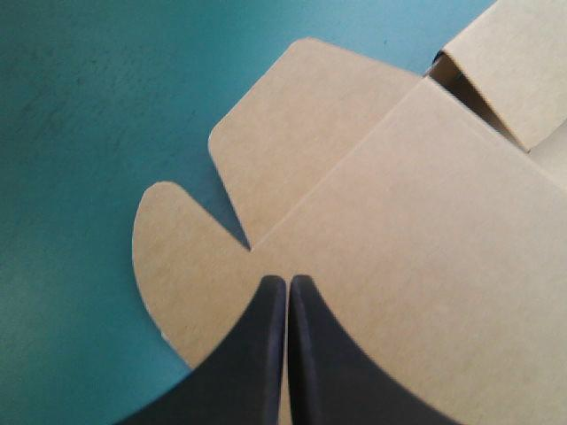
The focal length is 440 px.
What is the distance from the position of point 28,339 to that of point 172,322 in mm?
117

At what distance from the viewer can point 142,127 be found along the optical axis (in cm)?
40.8

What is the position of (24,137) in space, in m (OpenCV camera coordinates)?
(-0.238, -0.050, 0.408)

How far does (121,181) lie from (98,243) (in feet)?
0.19

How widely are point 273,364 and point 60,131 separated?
0.40 m

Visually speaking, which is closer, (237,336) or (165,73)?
(237,336)

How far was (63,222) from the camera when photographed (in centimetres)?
38.3

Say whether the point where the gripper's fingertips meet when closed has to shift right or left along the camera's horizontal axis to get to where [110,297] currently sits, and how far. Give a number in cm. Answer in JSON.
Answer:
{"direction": "left", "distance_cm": 14.3}

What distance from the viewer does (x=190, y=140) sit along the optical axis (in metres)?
0.40

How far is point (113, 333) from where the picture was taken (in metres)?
0.35

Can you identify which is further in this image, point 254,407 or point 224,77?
point 224,77

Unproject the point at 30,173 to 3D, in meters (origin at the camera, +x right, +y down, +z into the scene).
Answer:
(-0.227, -0.016, 0.397)

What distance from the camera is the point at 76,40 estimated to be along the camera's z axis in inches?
17.25

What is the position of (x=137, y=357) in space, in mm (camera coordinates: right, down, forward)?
(-114, 131, 348)

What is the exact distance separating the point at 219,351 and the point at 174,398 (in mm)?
17

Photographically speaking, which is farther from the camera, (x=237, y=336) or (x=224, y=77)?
(x=224, y=77)

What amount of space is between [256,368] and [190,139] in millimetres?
346

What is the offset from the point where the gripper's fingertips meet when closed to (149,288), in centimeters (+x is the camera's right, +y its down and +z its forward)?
(-11.1, 4.7, 23.9)

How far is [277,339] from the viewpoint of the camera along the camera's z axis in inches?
3.46

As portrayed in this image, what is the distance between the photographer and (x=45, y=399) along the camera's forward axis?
0.34 meters

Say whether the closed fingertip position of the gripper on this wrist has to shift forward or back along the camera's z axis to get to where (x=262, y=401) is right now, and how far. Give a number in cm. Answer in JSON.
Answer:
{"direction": "back", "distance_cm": 5.8}

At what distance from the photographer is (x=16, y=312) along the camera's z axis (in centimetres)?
36.1

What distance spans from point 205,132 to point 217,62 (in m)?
0.07

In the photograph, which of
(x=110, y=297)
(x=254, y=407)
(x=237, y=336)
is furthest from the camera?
(x=110, y=297)

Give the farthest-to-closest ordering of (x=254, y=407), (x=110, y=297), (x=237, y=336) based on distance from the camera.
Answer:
1. (x=110, y=297)
2. (x=237, y=336)
3. (x=254, y=407)

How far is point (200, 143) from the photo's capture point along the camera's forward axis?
1.314 feet

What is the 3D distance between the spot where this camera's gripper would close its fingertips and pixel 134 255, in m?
0.28
